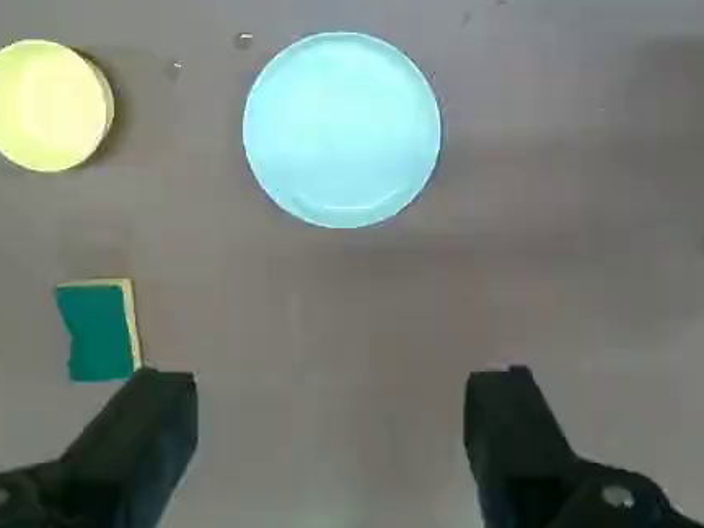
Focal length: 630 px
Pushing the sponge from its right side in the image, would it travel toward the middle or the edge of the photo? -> The edge
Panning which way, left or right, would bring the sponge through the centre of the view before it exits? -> Left
